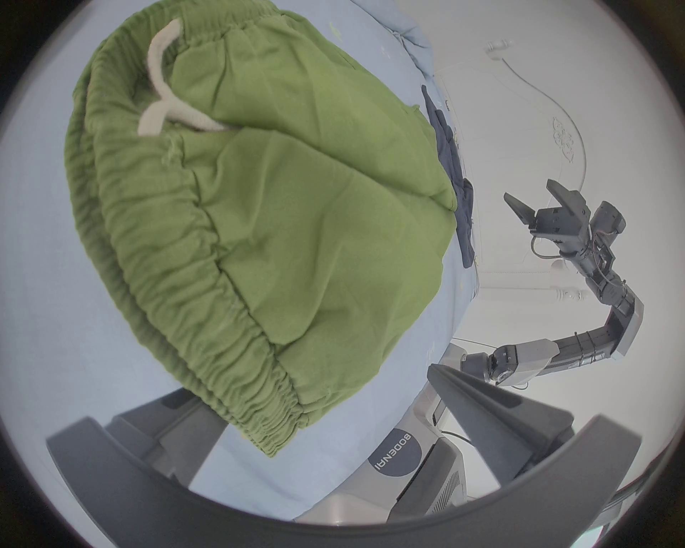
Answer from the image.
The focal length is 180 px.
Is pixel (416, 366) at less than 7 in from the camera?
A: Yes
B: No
B
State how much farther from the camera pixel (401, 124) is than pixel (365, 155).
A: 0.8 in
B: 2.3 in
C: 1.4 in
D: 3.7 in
C
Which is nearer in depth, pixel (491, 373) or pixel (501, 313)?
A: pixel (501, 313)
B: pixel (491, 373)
B
